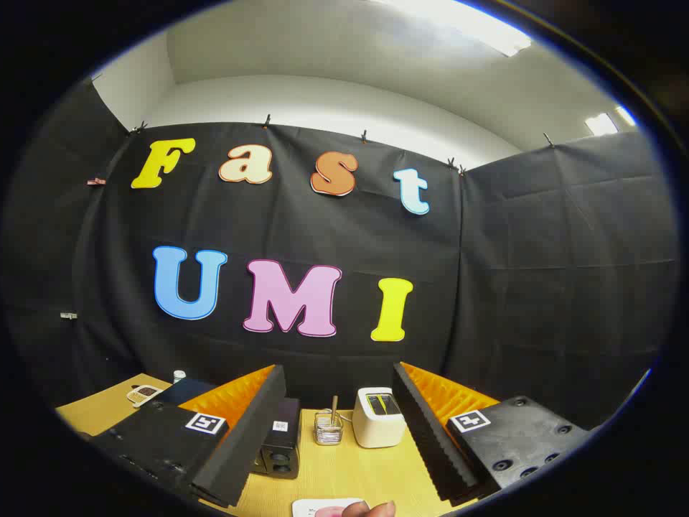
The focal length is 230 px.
<question>Are the camera and the surface at (363,353) separated by more than 60 inches?</question>
<answer>No</answer>
<question>How far does the camera sit from the surface at (487,296)?</question>
<answer>It's 34.4 inches away.</answer>
<question>What depth would a depth sensor at the camera report for the surface at (275,119)?</question>
<answer>Around 41.6 inches.</answer>
<question>Quick one: depth of the surface at (191,317)?</question>
<answer>Estimated at 29.8 inches.</answer>
<question>What's the camera's distance to the surface at (153,266)?</question>
<answer>It's about 29.3 inches away.</answer>
